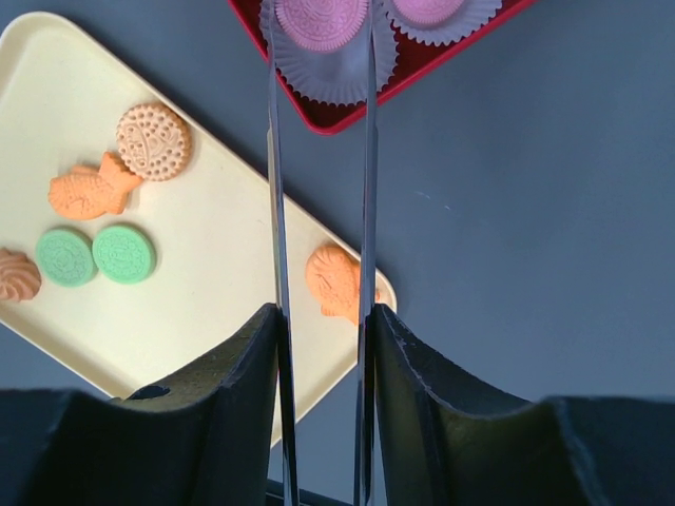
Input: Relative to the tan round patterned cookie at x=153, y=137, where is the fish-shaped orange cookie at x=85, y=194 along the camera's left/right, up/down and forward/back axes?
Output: 4.9cm left, then 3.4cm down, then 1.0cm forward.
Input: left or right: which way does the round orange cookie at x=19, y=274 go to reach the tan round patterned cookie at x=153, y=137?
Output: Right.
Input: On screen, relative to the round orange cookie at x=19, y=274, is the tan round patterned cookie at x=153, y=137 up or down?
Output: Up.
